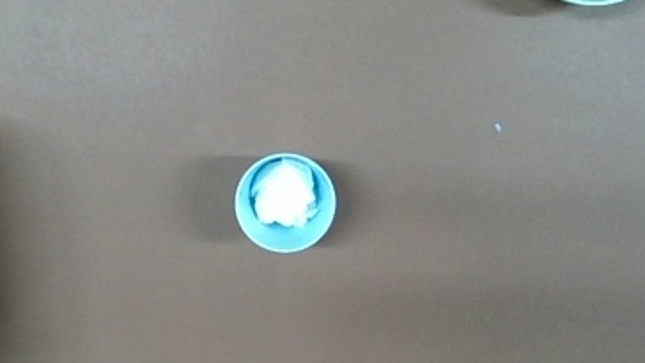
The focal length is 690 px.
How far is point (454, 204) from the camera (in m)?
0.608
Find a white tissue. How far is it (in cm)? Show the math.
Location: (284, 200)
Opposite edges: (284, 158), (284, 225)
Apparent size = 225 − 158 = 67 px
Physical size ≈ 5.7 cm
Distance from the camera = focal length × physical size ÷ apparent size = 690 × 5.7 ÷ 67 = 58.7 cm
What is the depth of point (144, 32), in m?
0.589
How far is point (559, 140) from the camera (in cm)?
59.4
